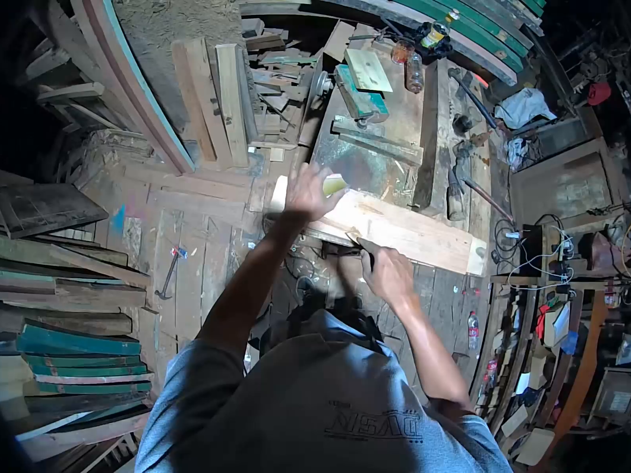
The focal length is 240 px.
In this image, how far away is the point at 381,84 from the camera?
0.583 m

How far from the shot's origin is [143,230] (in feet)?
4.147

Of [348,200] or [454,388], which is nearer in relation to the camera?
[454,388]

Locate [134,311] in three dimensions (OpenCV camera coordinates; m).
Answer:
(-1.186, 0.488, 1.195)

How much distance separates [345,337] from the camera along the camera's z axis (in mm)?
503

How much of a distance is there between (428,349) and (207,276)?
4.208 feet

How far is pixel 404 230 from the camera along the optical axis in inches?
22.23

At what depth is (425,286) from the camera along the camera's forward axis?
4.702 ft

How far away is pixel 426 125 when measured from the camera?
64.0cm

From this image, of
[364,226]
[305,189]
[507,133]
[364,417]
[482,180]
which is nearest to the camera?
[364,417]

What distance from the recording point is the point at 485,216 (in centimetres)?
65.3

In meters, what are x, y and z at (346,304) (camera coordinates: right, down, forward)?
(0.172, 0.391, 1.345)

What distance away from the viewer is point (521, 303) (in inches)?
51.89

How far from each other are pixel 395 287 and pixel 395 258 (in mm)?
58

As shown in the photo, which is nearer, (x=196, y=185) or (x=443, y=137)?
(x=443, y=137)

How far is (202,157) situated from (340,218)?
1.048m

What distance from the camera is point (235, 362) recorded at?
0.258m

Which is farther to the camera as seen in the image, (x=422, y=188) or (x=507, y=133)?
(x=507, y=133)

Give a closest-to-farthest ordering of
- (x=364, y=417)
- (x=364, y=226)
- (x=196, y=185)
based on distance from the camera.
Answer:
(x=364, y=417)
(x=364, y=226)
(x=196, y=185)

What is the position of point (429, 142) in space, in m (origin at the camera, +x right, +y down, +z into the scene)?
(0.322, -0.271, 0.600)

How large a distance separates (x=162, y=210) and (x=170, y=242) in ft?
0.678

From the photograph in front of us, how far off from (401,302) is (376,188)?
33.1 centimetres

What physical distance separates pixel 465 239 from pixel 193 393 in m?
0.692
